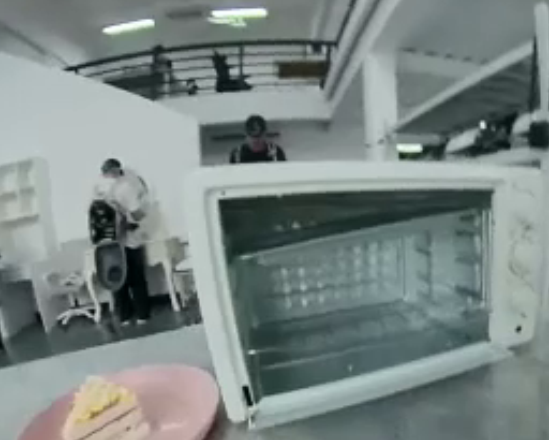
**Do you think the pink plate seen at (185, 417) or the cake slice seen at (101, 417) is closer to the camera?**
The cake slice is closest.

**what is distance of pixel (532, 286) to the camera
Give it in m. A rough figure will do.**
I'd say 0.3 meters.

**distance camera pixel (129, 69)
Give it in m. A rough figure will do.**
Roughly 5.6 meters.

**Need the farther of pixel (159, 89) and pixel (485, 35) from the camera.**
Pixel (159, 89) is more distant.

